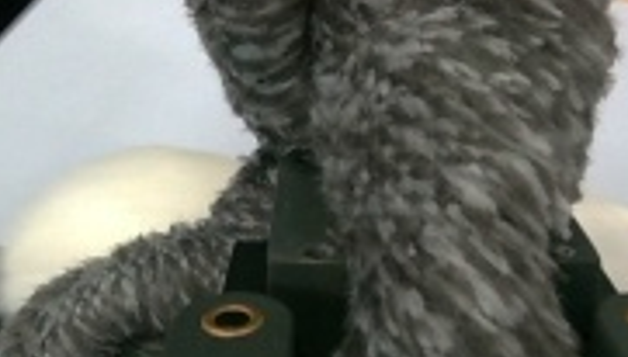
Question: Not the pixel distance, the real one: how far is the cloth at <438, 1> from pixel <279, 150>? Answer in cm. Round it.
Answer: Roughly 4 centimeters in a straight line.

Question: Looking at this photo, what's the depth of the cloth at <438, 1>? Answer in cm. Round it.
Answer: The cloth at <438, 1> sits about 8 centimeters away.

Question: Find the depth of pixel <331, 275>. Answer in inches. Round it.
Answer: Roughly 3 inches.

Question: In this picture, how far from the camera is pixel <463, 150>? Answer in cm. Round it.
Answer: 7 centimeters, roughly.

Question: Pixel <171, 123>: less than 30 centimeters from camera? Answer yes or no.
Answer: No

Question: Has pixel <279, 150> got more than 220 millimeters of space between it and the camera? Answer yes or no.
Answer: No

